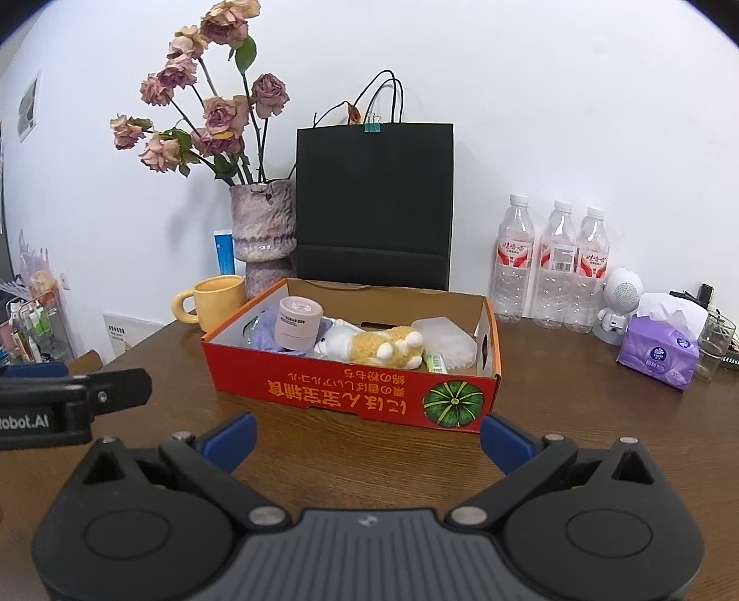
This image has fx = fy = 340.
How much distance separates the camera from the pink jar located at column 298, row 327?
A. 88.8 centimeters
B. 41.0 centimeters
B.
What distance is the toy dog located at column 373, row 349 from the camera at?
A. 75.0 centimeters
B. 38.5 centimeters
B.
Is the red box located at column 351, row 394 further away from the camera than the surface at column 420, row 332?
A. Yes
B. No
B.
